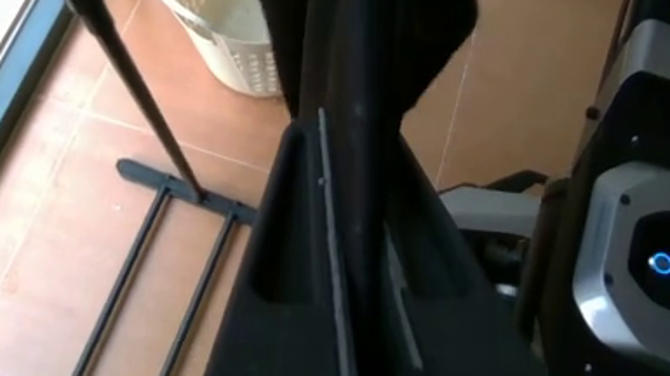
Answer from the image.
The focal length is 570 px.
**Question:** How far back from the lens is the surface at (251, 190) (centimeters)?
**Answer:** approximately 124.9 cm

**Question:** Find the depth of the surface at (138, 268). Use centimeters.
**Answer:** approximately 117.3 cm

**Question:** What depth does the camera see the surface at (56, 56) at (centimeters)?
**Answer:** approximately 129.3 cm

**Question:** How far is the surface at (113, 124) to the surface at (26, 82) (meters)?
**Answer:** approximately 0.224 m

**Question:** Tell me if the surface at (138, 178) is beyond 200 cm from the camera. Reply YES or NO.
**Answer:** NO

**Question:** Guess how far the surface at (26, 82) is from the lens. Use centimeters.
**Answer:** approximately 123.6 cm

